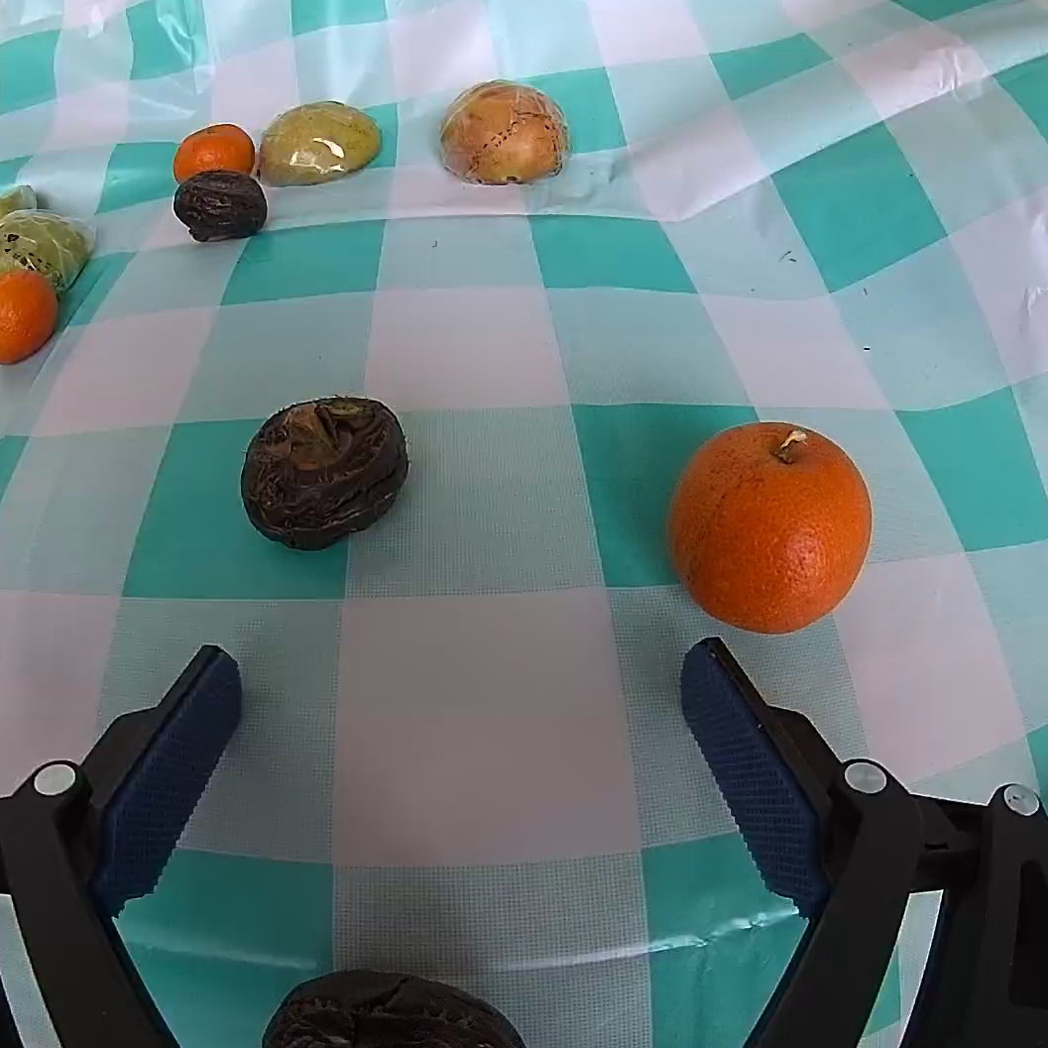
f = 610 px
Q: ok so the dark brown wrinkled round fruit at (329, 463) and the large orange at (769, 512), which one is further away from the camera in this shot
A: I'd go with the dark brown wrinkled round fruit.
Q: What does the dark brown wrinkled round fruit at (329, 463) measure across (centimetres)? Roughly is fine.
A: About 4 cm across.
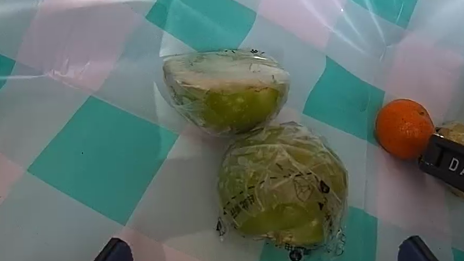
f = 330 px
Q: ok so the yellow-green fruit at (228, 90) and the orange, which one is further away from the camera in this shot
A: I'd go with the orange.
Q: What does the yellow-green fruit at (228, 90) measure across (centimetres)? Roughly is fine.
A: About 6 cm across.
